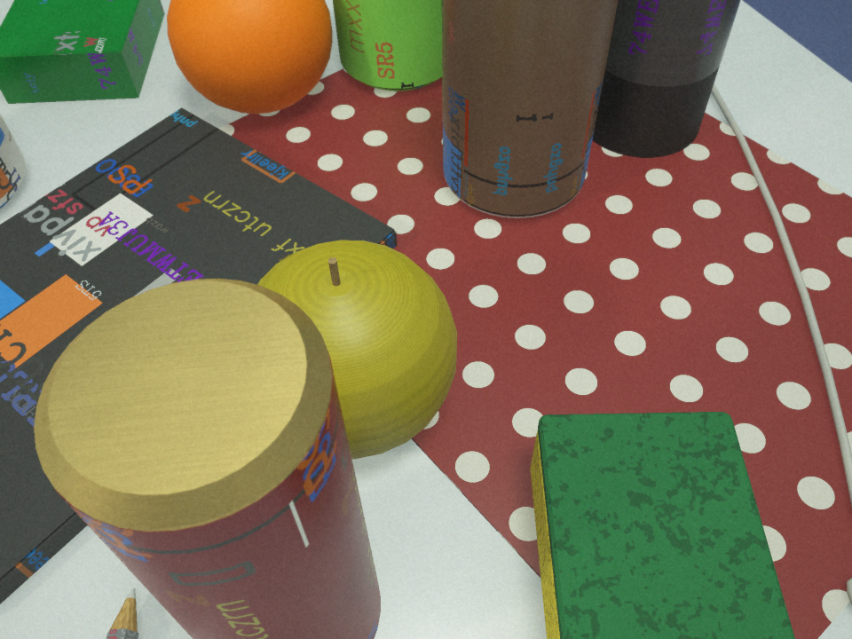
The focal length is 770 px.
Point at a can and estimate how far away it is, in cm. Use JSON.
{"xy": [215, 461], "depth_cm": 12.6}
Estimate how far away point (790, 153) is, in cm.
36.9
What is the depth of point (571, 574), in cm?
21.1
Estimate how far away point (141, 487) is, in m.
0.123
